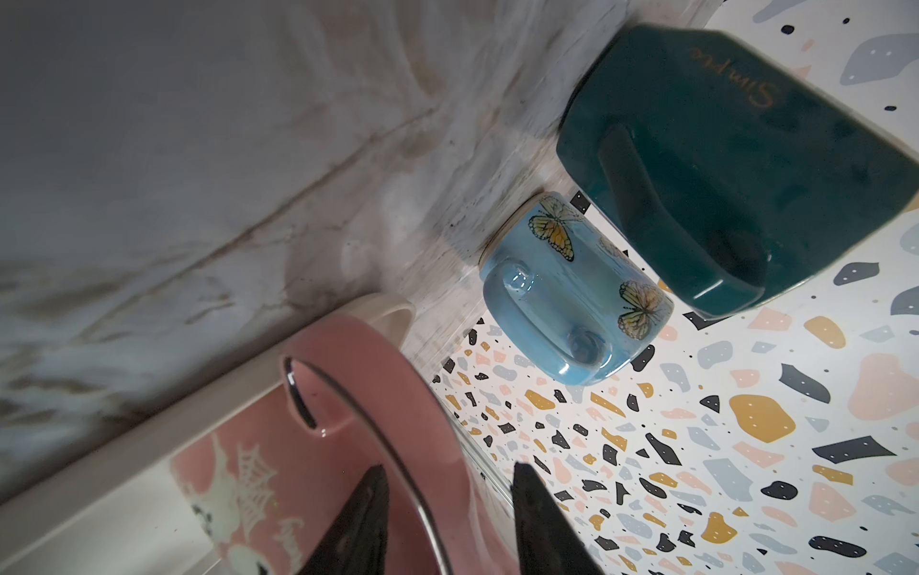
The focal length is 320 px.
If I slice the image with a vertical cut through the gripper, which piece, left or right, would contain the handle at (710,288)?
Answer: Right.
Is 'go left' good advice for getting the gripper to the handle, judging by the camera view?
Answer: No.
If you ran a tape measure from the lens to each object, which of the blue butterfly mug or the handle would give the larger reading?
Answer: The blue butterfly mug.
